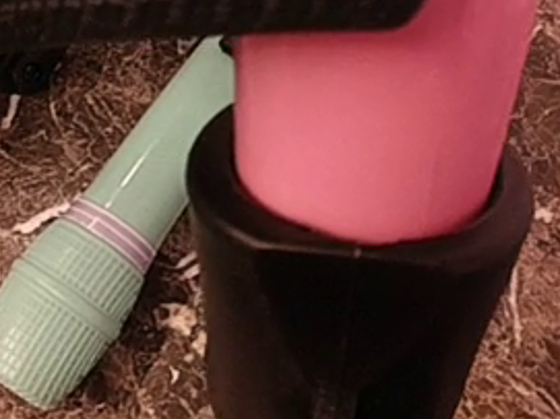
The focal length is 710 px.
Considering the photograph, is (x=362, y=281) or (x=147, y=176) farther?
(x=147, y=176)

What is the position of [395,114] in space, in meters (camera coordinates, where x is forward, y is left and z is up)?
(0.065, -0.011, 0.009)

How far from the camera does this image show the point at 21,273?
23.0cm

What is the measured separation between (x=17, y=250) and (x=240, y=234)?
23.0 centimetres

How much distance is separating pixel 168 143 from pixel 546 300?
16.3 centimetres

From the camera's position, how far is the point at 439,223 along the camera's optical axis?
0.074 m

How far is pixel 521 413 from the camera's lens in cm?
25.2

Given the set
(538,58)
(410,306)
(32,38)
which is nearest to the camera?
(32,38)

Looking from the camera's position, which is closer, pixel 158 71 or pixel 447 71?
pixel 447 71

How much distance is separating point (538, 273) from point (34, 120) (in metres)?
0.232

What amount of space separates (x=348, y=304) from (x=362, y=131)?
20 millimetres

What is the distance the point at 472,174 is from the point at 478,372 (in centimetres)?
20.6

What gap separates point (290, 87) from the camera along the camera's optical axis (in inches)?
2.59

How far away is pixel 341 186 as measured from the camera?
70 millimetres

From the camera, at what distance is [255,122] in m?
0.071

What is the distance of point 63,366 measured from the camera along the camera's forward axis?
0.738ft

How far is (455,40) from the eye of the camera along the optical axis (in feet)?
0.201

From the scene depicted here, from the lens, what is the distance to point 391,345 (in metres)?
0.078

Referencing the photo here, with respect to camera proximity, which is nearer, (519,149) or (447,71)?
(447,71)

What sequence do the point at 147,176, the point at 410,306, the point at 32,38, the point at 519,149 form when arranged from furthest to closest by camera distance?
the point at 519,149, the point at 147,176, the point at 410,306, the point at 32,38

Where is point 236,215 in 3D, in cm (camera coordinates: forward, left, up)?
(7.6, 0.5, -0.1)

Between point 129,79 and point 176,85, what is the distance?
66 millimetres

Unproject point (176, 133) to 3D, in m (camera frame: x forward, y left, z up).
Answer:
(0.257, 0.038, 0.028)
